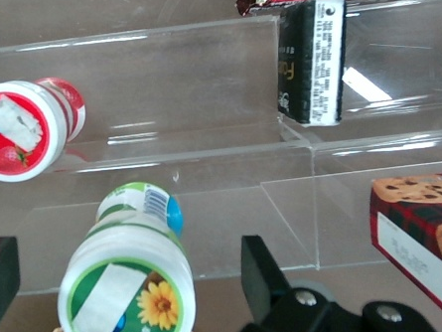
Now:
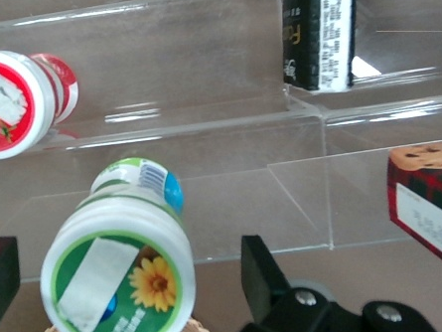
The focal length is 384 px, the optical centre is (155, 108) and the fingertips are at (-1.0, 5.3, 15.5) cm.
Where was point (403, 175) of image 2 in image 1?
[384, 205]
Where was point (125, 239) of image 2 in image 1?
[135, 265]
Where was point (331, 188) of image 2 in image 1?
[319, 213]
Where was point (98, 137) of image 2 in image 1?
[106, 161]
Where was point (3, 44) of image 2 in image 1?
[15, 67]
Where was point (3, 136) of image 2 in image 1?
[19, 161]
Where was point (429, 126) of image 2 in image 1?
[409, 158]
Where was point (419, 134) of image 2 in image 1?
[400, 163]
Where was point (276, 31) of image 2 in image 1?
[272, 63]
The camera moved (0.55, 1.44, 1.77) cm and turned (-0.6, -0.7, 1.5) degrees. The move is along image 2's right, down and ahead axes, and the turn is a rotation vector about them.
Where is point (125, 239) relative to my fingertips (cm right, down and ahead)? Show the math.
Same point in image 1: (135, 265)
Lens distortion: small
Without the rotation = (135, 265) rotated by (0.6, 0.7, -1.5) degrees = (144, 261)
Parallax in y = 261 - 239 = 22 px
Pixels from centre = 261 - 108 = 153 px
Depth = (focal length * move down - pixels from centre * move ahead) / parallax = (384 * 1.44 - 153 * 1.77) / 22 = (552.96 - 270.81) / 22 = 282.15 / 22 = 12.8 cm
Right of the camera = (x - centre x) * depth / focal length = (125 - 155) * 12.8 / 384 = -1.0 cm
Down from the camera = (y - centre y) * depth / focal length = (239 - 108) * 12.8 / 384 = 4.4 cm
Offset = (right, down, depth) - fingertips = (-1.0, 4.4, 12.8) - (-1.0, 5.3, 15.5) = (0.0, -0.9, -2.7) cm
Would the fingertips close on that exact spot? maybe
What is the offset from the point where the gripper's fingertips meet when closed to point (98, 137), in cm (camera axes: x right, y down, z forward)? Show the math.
Same point in image 1: (106, 161)
Lens distortion: small
Without the rotation = (106, 161) rotated by (0.6, 0.7, -1.5) degrees = (112, 158)
Parallax in y = 158 - 137 = 21 px
Pixels from centre = 158 - 108 = 50 px
Depth = (focal length * move down - pixels from centre * move ahead) / parallax = (384 * 1.44 - 50 * 1.77) / 21 = (552.96 - 88.5) / 21 = 464.46 / 21 = 22.1 cm
Right of the camera = (x - centre x) * depth / focal length = (98 - 155) * 22.1 / 384 = -3.3 cm
Down from the camera = (y - centre y) * depth / focal length = (137 - 108) * 22.1 / 384 = 1.7 cm
Offset = (right, down, depth) - fingertips = (-3.3, 1.7, 22.1) - (-1.0, 5.3, 15.5) = (-2.3, -3.6, 6.6) cm
Would the fingertips close on that exact spot? no
